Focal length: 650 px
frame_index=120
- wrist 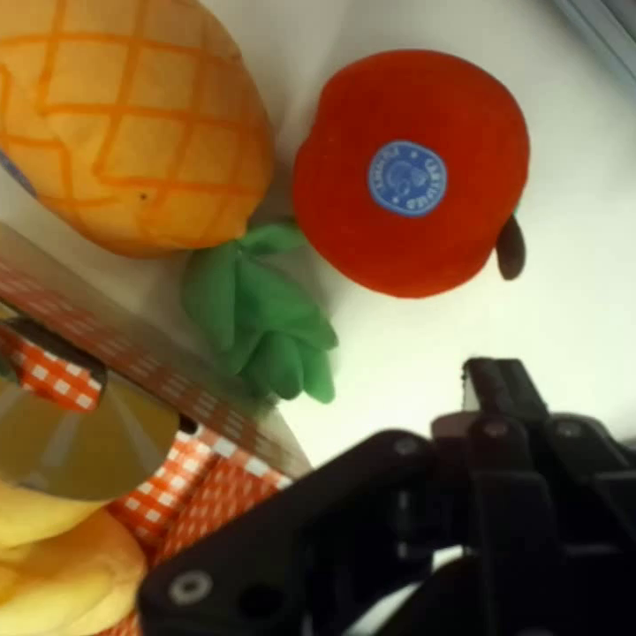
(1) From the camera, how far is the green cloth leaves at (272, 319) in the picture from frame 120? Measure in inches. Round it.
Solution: Around 9 inches.
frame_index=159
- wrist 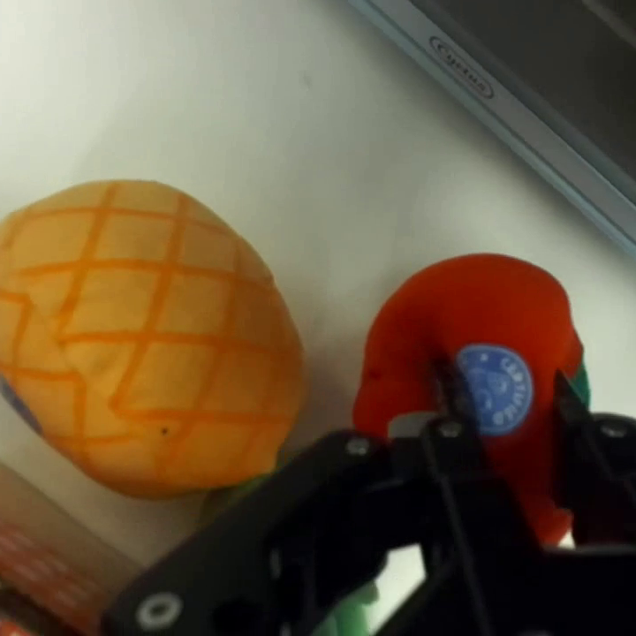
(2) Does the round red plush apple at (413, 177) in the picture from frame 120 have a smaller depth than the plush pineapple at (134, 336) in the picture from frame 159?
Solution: No.
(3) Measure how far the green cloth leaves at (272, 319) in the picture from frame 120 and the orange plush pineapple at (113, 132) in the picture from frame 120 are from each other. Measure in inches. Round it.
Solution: Around 3 inches.
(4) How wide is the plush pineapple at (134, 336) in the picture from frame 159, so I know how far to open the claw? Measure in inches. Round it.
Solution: Around 3 inches.
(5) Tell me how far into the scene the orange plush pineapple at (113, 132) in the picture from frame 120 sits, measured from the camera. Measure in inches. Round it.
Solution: Around 7 inches.
